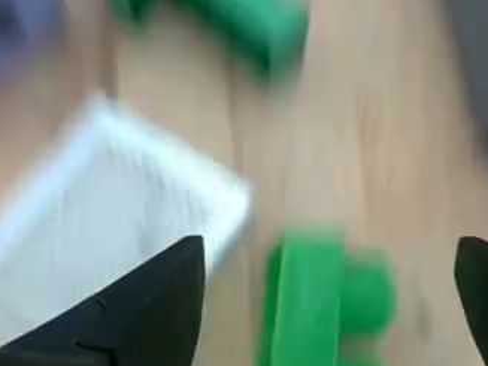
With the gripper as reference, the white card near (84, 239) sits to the left.
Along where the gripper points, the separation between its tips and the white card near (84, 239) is 3.5cm.
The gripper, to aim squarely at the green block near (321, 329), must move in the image down.
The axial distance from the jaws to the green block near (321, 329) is 1.3cm.
